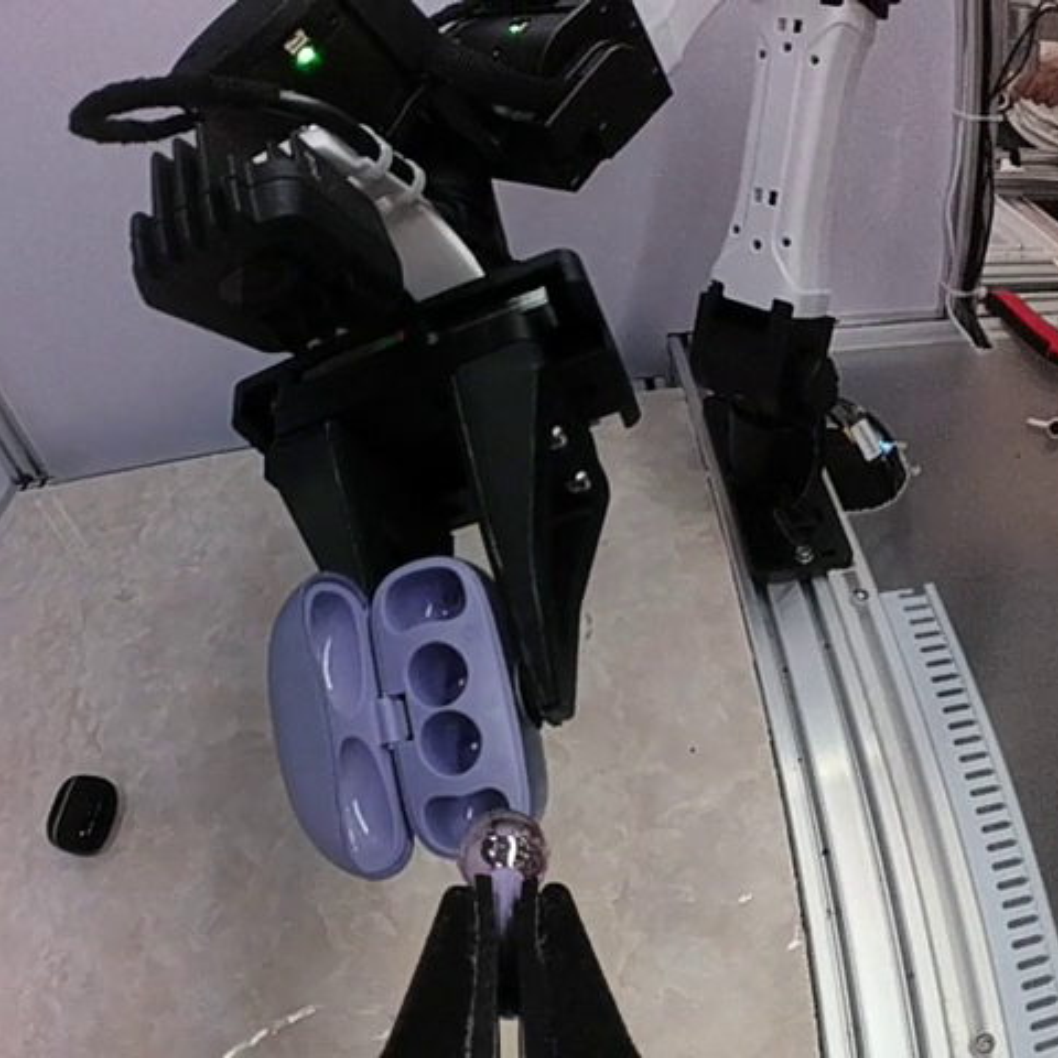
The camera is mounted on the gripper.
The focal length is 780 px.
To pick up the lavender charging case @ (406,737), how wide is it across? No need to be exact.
About 5 centimeters.
